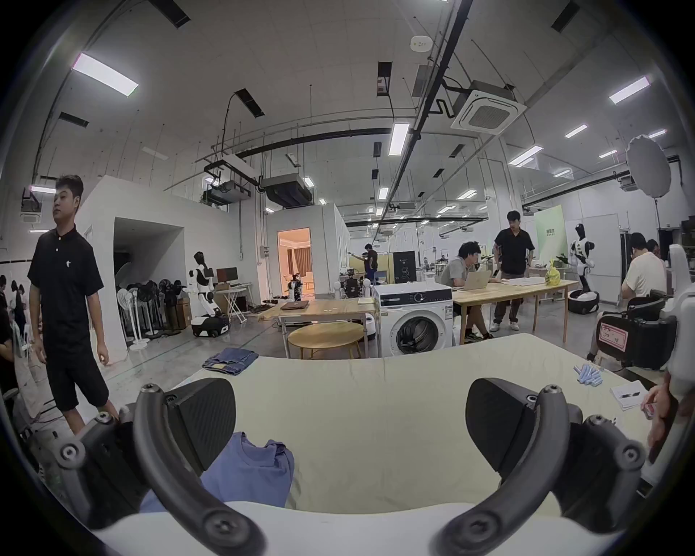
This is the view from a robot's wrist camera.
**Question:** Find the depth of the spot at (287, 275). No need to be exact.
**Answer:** 22 ft

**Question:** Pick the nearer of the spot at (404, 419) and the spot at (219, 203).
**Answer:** the spot at (404, 419)

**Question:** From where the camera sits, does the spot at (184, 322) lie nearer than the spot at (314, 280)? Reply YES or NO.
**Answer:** YES

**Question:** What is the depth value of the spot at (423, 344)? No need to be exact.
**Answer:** 5 ft

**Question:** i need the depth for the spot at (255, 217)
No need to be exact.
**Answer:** 19 ft

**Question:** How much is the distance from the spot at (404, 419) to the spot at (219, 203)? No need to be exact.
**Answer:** 22 ft

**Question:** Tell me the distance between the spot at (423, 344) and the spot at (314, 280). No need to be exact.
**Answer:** 17 ft

